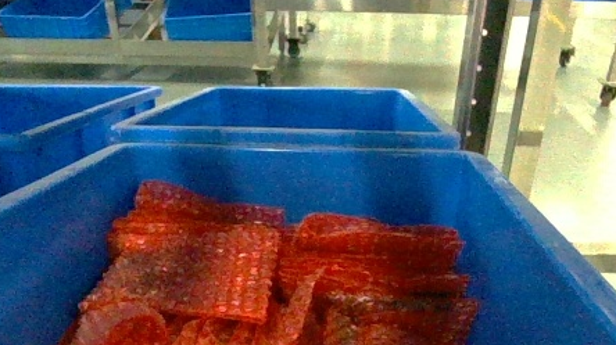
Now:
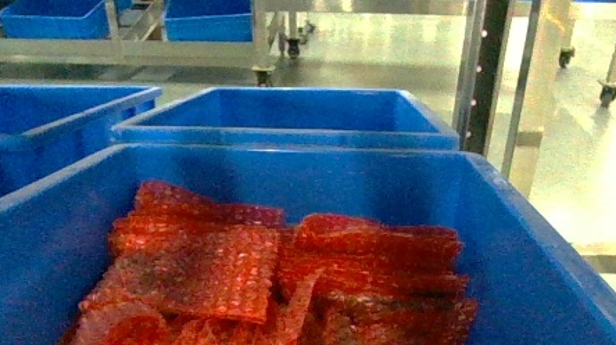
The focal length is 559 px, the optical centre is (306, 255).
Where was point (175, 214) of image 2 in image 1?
[174, 213]
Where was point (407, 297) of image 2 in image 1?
[408, 296]
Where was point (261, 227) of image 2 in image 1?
[261, 227]
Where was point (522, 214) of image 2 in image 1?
[523, 213]
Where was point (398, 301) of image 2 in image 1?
[399, 301]
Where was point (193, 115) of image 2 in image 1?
[193, 115]
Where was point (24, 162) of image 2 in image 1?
[23, 162]
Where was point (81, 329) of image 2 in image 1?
[80, 329]
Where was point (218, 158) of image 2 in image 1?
[218, 158]
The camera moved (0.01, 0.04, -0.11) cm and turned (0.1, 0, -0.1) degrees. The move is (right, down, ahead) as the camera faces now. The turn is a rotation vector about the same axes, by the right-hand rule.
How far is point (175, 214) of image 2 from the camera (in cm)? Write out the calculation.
In image 1: (174, 213)
Lens distortion: small
With the camera's turn undone = (174, 213) rotated by (-0.1, 0, 0.1) degrees = (174, 214)
Parallax in x = 174 - 175 = -1 px, too small to triangulate
Estimated depth: about 49.9 cm
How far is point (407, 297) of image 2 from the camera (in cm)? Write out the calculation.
In image 1: (408, 296)
Lens distortion: small
With the camera's turn undone = (408, 296) rotated by (-0.1, 0, 0.1) degrees = (408, 297)
Parallax in x = 408 - 407 = 1 px, too small to triangulate
Estimated depth: about 43.4 cm
